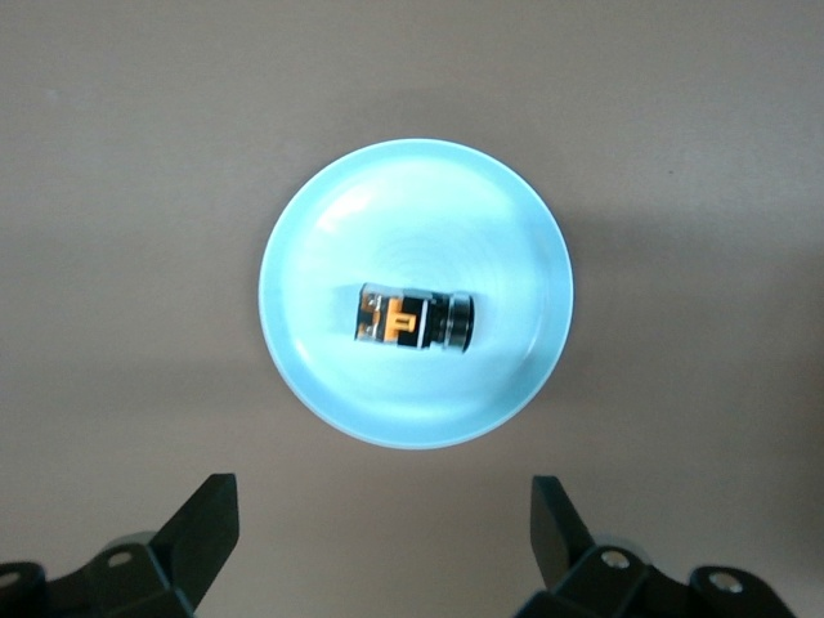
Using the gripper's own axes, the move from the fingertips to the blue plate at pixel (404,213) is 0.003 m right, 0.110 m up and 0.143 m forward.
